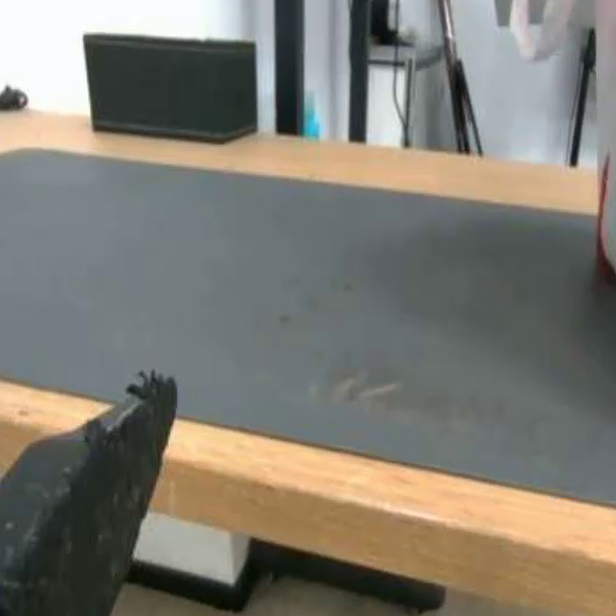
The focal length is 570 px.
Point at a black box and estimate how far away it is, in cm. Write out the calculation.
Position in the image: (154, 85)
Edges: (88, 84), (254, 93)
Apparent size = √((254 - 88)² + (93 - 84)²) = 166 px
Actual size ≈ 22.4 cm
Depth = focal length × actual size / apparent size = 570 × 22.4 / 166 = 76.9 cm
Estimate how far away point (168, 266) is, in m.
0.386
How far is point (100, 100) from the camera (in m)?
0.776
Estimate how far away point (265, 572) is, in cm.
128.5
